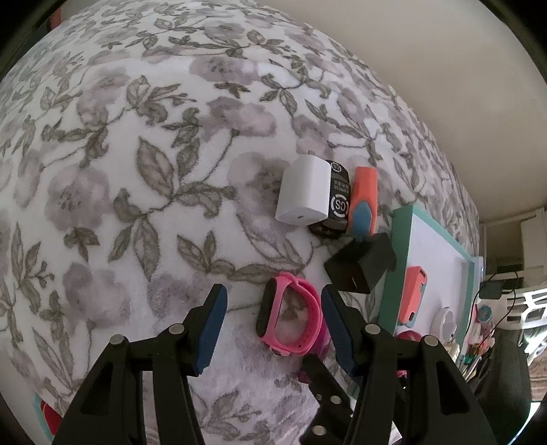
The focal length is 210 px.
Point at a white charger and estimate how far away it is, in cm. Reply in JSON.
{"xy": [304, 192], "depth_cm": 13.4}
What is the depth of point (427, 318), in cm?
22.8
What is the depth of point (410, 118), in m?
0.298
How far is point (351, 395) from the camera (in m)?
0.168
